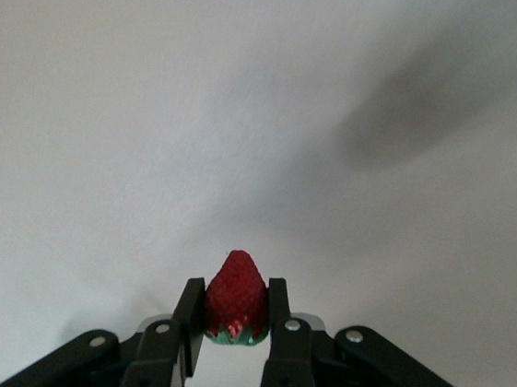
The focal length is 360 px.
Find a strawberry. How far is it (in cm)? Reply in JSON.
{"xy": [236, 290], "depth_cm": 14.2}
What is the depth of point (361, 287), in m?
0.270
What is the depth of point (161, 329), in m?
0.115
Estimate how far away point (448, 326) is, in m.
0.262
